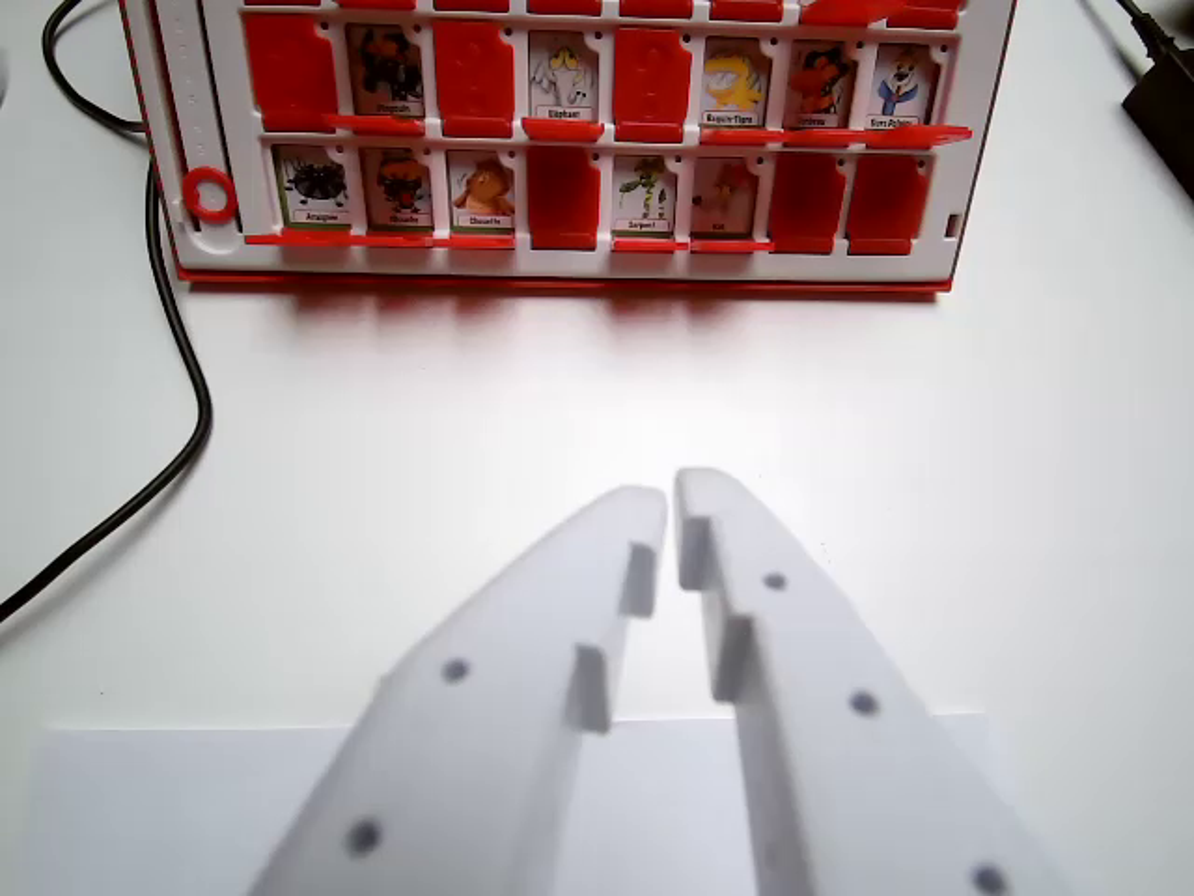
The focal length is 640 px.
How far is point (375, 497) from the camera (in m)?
0.229
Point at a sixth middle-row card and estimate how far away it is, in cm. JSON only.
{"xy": [737, 83], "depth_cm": 23.8}
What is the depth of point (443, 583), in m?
0.218
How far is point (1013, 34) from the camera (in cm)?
35.3
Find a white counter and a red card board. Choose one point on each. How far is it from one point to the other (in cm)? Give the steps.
White counter: pixel (465, 411), depth ≈ 24.5 cm
Red card board: pixel (562, 277), depth ≈ 26.0 cm
Difference in the image plane ≈ 6.5 cm
Depth difference = 26.0 - 24.5 = 1.5 cm
Total distance = √(difference in the image plane² + depth difference²) = √(6.5² + 1.5²) = 6.7 cm
